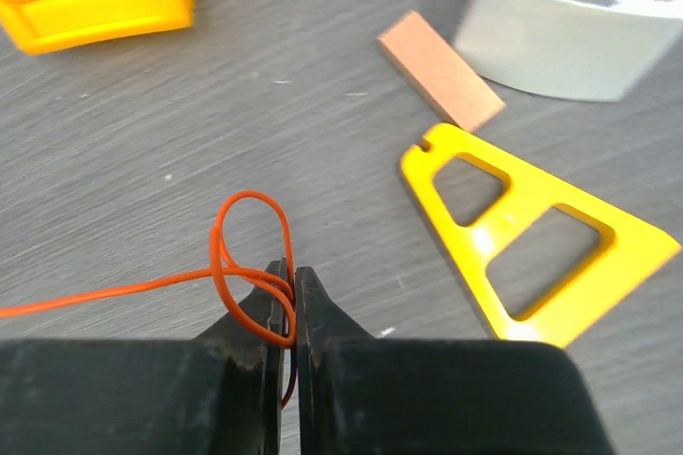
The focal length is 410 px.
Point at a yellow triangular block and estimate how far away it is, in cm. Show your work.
Position in the image: (636, 248)
Endpoints: (485, 316), (555, 177)
Size in the image = sqrt((555 - 485)^2 + (316 - 177)^2) = 156 px
Physical size ≈ 7.8 cm
Depth = focal length * physical size / size in the image = 410 * 7.8 / 156 = 20.5 cm
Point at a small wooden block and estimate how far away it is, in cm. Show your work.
Position in the image: (454, 89)
Endpoints: (396, 24), (484, 123)
Size in the image = sqrt((484 - 396)^2 + (123 - 24)^2) = 132 px
Physical size ≈ 7.5 cm
Depth = focal length * physical size / size in the image = 410 * 7.5 / 132 = 23.3 cm
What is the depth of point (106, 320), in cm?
27.1
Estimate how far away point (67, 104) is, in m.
0.29
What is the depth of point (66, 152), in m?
0.29
